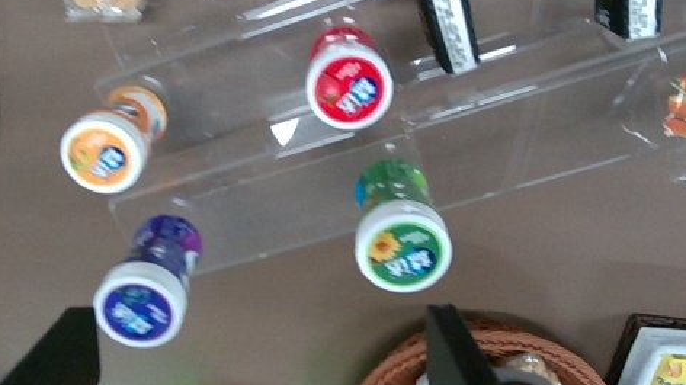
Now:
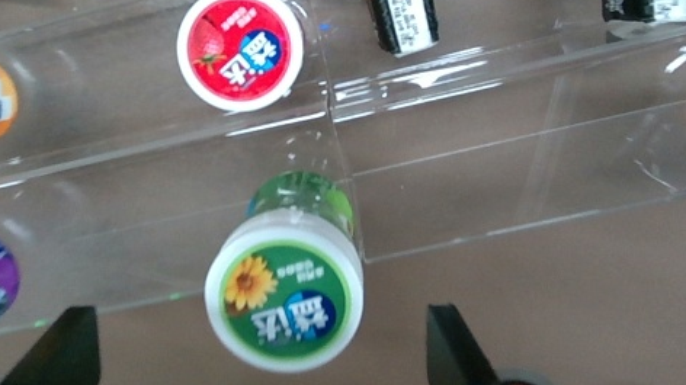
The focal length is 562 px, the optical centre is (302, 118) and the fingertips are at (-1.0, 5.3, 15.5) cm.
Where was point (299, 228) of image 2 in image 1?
[411, 213]
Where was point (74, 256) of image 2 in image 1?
[237, 224]
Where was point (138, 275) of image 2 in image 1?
[281, 232]
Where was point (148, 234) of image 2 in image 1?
[287, 207]
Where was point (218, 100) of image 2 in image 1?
[336, 123]
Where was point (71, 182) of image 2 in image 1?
[231, 177]
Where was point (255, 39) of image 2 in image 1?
[359, 83]
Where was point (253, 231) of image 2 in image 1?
[383, 218]
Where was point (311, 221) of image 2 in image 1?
[417, 207]
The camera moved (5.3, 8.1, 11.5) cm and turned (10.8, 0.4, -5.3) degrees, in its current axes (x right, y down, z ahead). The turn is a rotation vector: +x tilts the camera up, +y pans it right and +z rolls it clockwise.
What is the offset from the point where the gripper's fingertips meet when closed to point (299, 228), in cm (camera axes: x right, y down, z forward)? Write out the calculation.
In image 1: (411, 213)
Lens distortion: small
Corrected for the turn = (411, 213) rotated by (-10.8, -0.4, 5.3) degrees = (398, 337)
Parallax in y = 337 - 228 = 109 px
Pixels from centre = 337 - 118 = 219 px
Depth = (focal length × move down - pixels from centre × move ahead) / parallax = (562 × 8.1 - 219 × 11.5) / 109 = (4552.2 - 2518.5) / 109 = 2033.7 / 109 = 18.7 cm
Right of the camera = (x - centre x) × depth / focal length = (299 - 302) × 18.7 / 562 = -0.1 cm
Down from the camera = (y - centre y) × depth / focal length = (228 - 118) × 18.7 / 562 = 3.7 cm
From the fingertips = (right, down, depth) - fingertips = (-0.1, 3.7, 18.7) - (-1.0, 5.3, 15.5) = (0.9, -1.6, 3.2) cm
Is that point where the fingertips would close? no
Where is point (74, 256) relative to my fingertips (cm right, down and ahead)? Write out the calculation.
In image 1: (237, 224)
Lens distortion: small
Corrected for the turn = (237, 224) rotated by (-10.8, -0.4, 5.3) degrees = (214, 332)
Parallax in x = 214 - 74 = 140 px
Pixels from centre = 214 - 302 = -88 px
Depth = (focal length × move right - pixels from centre × move ahead) / parallax = (562 × 5.3 - (-88) × 11.5) / 140 = (2978.6 - (-1012)) / 140 = 3990.6 / 140 = 28.5 cm
Right of the camera ≈ -11.7 cm
Down from the camera ≈ 7.1 cm
From the fingertips = (right, down, depth) - fingertips = (-11.7, 7.1, 28.5) - (-1.0, 5.3, 15.5) = (-10.7, 1.8, 13.0) cm
Is that point where the fingertips would close? no
